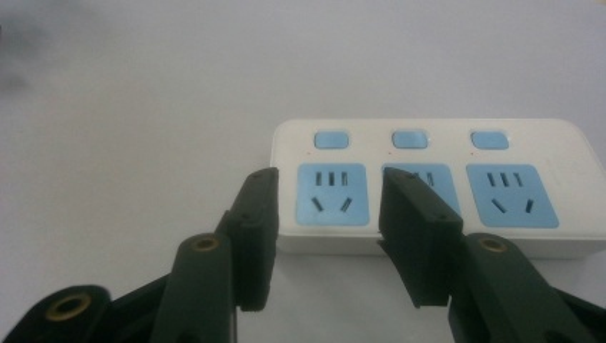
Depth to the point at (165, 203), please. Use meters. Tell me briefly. Seen from the camera, the point at (165, 203) lies at a depth of 0.185 m.
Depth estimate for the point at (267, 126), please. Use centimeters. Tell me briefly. In camera coordinates, the point at (267, 126) has a depth of 21.3 cm.
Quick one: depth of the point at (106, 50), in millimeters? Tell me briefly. From where the picture was taken, the point at (106, 50) is about 267 mm away.
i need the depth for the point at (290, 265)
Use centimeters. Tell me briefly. The distance from the camera to the point at (290, 265) is 16.1 cm.
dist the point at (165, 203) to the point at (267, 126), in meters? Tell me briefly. The Euclidean distance from the point at (165, 203) to the point at (267, 126) measures 0.082 m.
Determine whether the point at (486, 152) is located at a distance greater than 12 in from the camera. no
